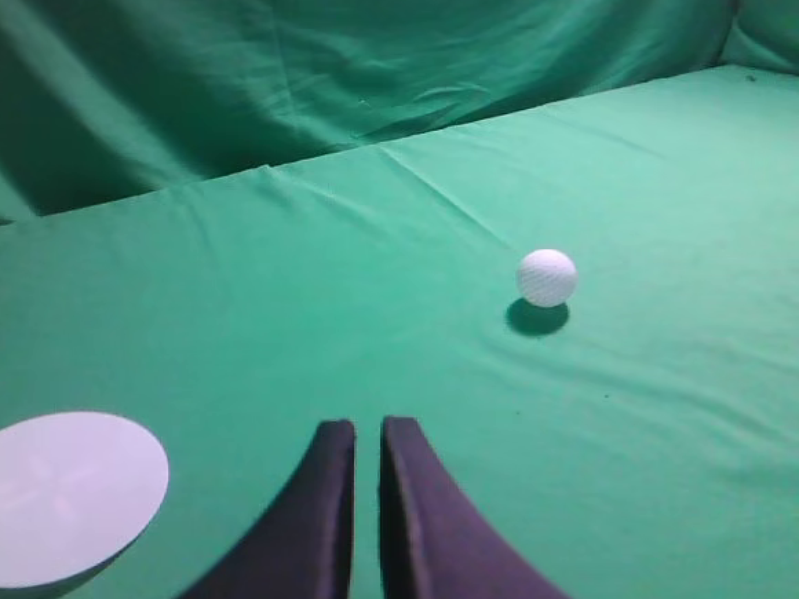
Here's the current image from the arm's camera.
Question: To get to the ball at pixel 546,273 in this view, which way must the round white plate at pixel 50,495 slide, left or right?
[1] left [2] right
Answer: [2] right

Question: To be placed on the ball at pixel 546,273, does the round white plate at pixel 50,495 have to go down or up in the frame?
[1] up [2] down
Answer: [1] up

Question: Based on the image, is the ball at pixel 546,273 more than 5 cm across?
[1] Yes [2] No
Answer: [2] No

